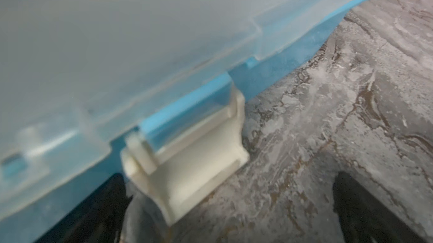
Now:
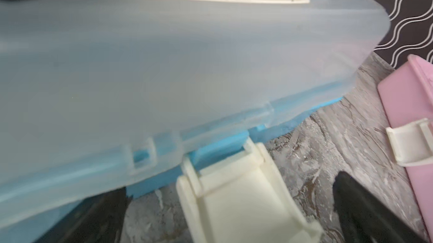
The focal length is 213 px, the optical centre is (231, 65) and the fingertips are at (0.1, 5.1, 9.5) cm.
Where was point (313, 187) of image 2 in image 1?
[371, 94]
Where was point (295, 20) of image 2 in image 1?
out of view
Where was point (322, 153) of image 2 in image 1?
[372, 54]
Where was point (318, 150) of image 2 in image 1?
[366, 52]
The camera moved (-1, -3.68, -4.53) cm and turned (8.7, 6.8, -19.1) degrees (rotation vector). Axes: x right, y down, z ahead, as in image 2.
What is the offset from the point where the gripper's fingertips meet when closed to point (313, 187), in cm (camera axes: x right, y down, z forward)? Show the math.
In image 1: (371, 94)
Lens distortion: small, but non-square pixels can throw off triangulation
Depth ~ 21.2 cm
Right of the camera ~ 8.2 cm
Down from the camera ~ 11.3 cm
From the fingertips = (right, down, depth) - fingertips = (8.2, 11.3, 21.2) - (0.1, 5.1, 9.5) = (8.1, 6.2, 11.7) cm
Between the fingers? no
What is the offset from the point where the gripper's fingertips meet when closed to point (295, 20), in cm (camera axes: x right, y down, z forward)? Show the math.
In image 1: out of view, so can't triangulate
Depth ~ 8.9 cm
Right of the camera = (x - centre x) * depth / focal length = (295 - 231) * 8.9 / 213 = 2.7 cm
Down from the camera = (y - centre y) * depth / focal length = (20 - 65) * 8.9 / 213 = -1.9 cm
From the fingertips = (right, down, depth) - fingertips = (2.7, -1.9, 8.9) - (0.1, 5.1, 9.5) = (2.6, -7.0, -0.6) cm
Between the fingers? no
